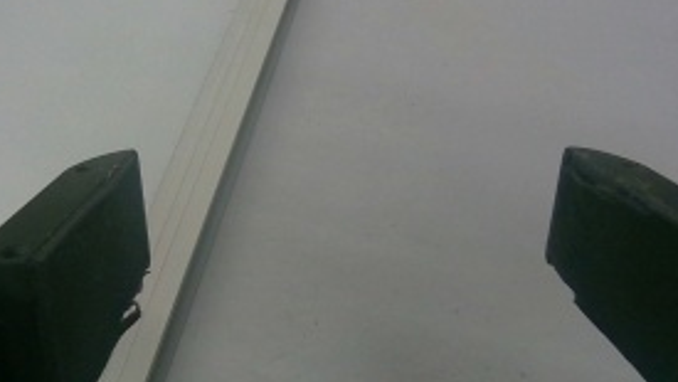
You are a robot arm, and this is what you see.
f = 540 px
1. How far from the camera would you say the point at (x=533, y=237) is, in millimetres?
161
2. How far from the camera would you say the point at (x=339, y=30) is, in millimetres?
198
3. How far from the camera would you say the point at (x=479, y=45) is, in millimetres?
197
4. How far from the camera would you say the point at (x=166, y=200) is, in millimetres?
150
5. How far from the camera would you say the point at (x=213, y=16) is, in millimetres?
196
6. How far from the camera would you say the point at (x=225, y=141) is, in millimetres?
159
